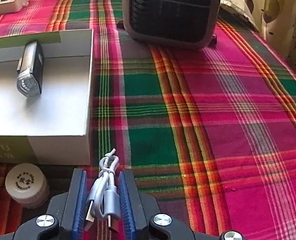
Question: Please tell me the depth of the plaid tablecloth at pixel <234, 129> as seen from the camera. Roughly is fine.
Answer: about 20cm

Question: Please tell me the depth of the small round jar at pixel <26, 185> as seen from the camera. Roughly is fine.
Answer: about 13cm

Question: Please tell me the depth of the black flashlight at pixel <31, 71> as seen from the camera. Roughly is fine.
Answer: about 19cm

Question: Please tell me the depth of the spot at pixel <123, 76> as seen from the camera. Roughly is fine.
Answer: about 24cm

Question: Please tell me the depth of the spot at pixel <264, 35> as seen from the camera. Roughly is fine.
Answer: about 38cm

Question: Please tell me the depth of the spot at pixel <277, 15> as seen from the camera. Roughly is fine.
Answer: about 34cm

